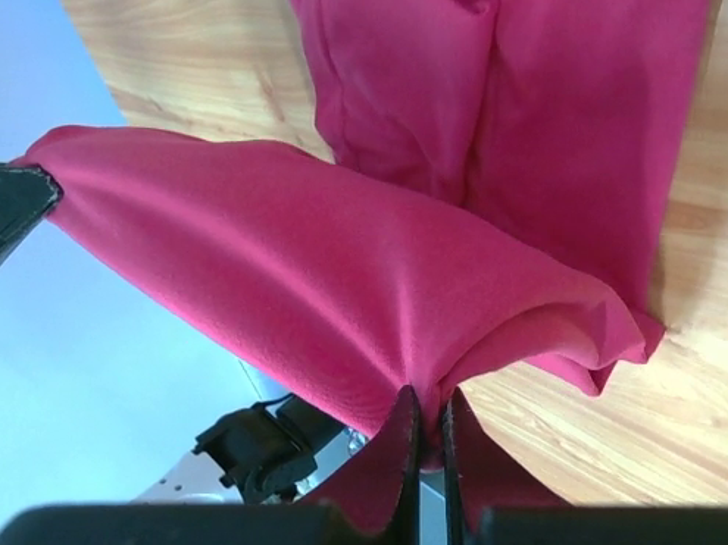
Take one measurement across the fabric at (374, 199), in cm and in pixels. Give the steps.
True size ≈ 23.3 cm
Opposite edges: (63, 199), (665, 199)
Apparent size = 665 - 63 = 602 px
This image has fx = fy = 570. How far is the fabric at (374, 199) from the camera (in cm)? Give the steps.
Distance from the camera = focal length * true size / apparent size = 570 * 23.3 / 602 = 22.1 cm
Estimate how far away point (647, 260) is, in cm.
23.5
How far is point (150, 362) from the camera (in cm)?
77.1
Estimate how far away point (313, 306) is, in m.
0.165
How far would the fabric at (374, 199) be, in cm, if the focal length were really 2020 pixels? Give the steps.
Distance from the camera = focal length * true size / apparent size = 2020 * 23.3 / 602 = 78.2 cm
